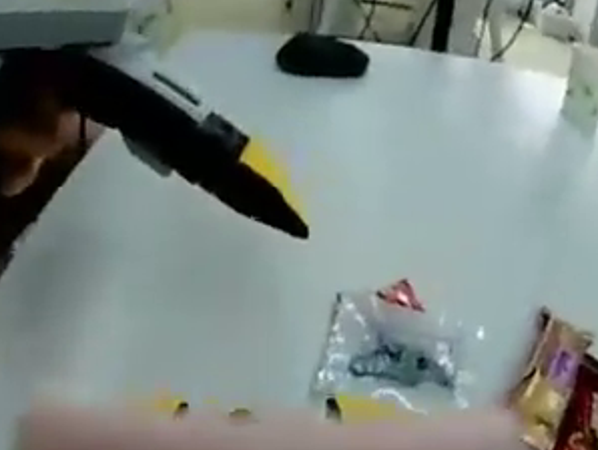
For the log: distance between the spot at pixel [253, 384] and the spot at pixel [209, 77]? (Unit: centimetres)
32.8cm.
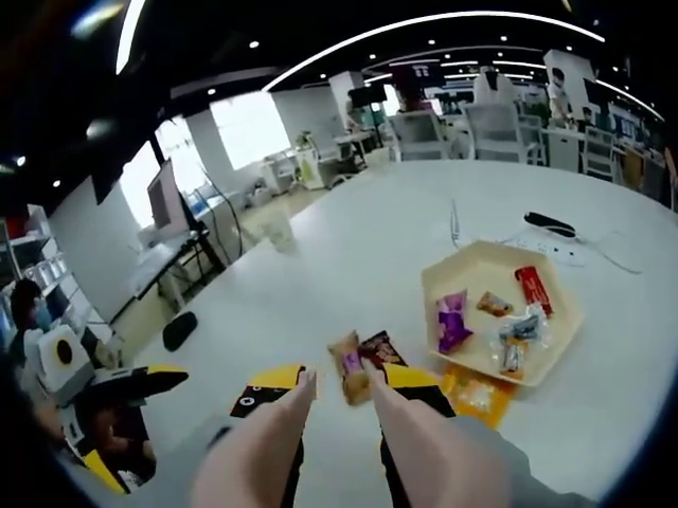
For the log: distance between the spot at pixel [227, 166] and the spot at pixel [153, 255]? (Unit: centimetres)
429.5cm.
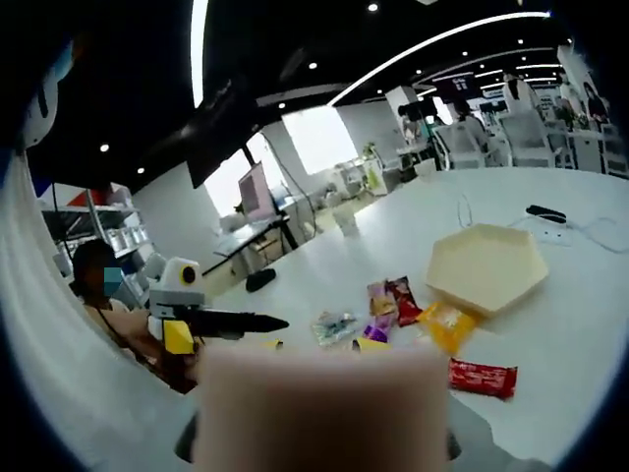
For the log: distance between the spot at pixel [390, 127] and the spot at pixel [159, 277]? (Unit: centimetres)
651.3cm.
